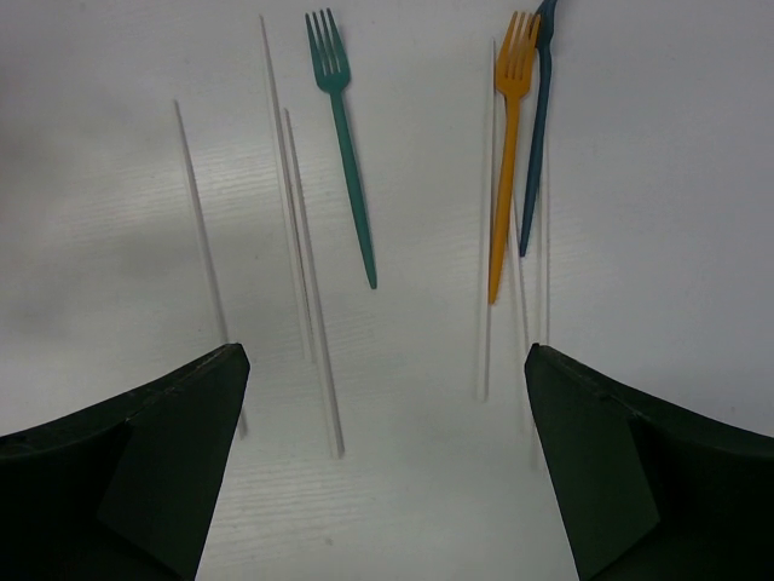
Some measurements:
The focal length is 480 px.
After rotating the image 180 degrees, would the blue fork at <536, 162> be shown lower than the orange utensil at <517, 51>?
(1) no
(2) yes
1
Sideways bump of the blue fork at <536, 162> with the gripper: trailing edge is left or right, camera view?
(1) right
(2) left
2
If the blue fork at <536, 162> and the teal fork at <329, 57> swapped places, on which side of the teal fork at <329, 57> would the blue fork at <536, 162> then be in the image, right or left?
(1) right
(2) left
2
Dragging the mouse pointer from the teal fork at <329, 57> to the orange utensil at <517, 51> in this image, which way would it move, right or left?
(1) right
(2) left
1
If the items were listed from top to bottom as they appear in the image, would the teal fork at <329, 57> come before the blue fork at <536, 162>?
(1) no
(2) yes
2
